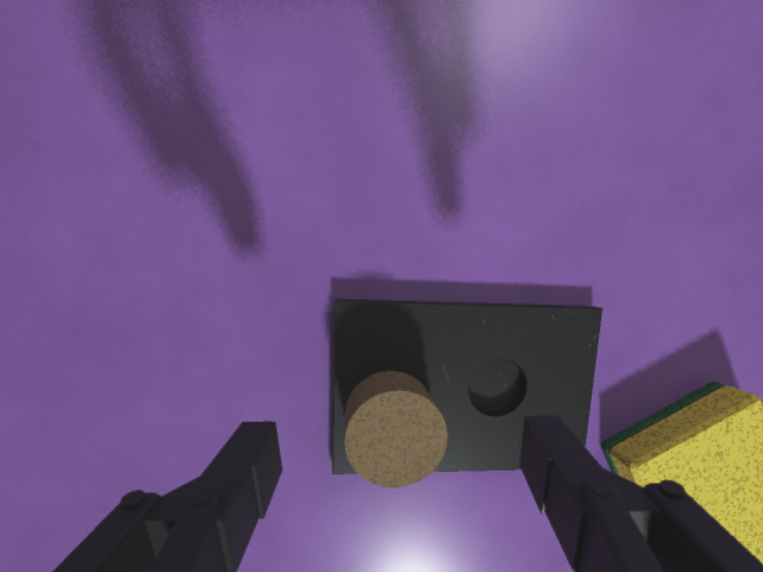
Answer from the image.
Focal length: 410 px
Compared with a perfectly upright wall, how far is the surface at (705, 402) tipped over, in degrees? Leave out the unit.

3

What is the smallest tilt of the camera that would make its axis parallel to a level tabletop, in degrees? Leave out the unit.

84

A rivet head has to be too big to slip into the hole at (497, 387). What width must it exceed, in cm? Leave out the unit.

2.8

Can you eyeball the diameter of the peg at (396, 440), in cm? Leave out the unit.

3.9

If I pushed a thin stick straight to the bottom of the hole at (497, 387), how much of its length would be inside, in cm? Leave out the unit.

0.6

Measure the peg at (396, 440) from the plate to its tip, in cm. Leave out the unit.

2.7

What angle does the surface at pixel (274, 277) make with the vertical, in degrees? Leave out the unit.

90

